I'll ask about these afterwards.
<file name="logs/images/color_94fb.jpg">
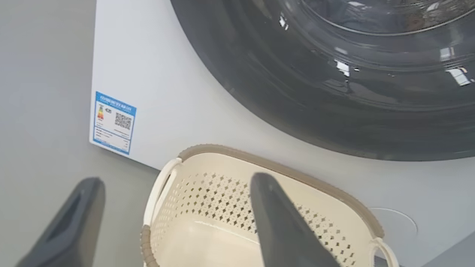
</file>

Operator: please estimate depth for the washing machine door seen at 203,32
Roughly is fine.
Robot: about 0.36 m
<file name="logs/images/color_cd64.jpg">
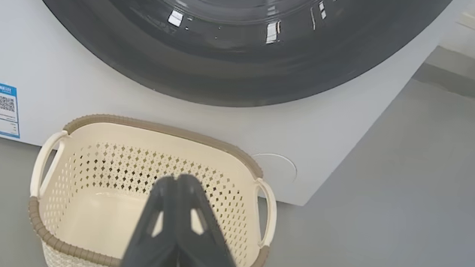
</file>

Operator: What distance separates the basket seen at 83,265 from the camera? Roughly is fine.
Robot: about 0.35 m
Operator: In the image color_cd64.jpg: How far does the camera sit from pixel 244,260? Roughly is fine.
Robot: about 0.45 m
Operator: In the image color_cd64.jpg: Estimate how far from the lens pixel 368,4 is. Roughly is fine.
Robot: about 0.38 m
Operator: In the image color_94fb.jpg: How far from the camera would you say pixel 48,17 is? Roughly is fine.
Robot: about 0.74 m
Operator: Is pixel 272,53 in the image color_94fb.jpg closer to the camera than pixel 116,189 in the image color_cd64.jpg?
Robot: yes
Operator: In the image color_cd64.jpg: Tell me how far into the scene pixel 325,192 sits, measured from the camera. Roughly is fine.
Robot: about 0.72 m
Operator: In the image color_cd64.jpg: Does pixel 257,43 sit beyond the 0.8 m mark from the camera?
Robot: no
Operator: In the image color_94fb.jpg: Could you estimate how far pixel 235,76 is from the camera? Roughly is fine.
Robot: about 0.39 m
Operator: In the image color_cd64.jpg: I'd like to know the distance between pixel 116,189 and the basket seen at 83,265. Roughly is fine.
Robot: about 0.20 m
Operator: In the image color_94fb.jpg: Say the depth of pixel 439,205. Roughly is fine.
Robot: about 0.49 m
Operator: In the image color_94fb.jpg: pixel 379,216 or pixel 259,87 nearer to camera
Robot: pixel 259,87
